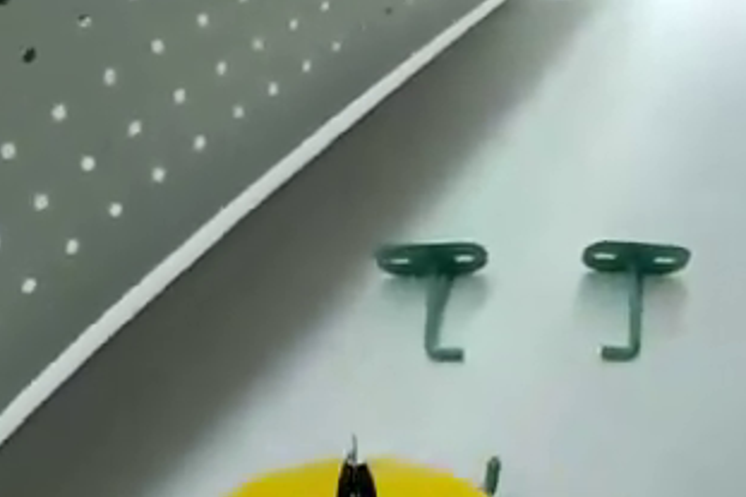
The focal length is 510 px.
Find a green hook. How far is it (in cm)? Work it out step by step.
Pixel: (437, 262)
Endpoints: (431, 243), (431, 358)
Size in pixels = 358 - 243 = 115 px
Actual size ≈ 4.5 cm
Depth = focal length × actual size / size in pixels = 510 × 4.5 / 115 = 20.0 cm
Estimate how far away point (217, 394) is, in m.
0.19
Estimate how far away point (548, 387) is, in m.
0.16
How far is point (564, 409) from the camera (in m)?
0.15
